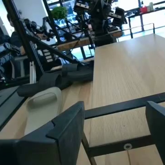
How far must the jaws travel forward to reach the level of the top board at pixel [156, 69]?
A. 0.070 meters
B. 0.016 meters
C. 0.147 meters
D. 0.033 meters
C
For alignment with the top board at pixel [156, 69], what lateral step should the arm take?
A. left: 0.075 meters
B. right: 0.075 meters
B
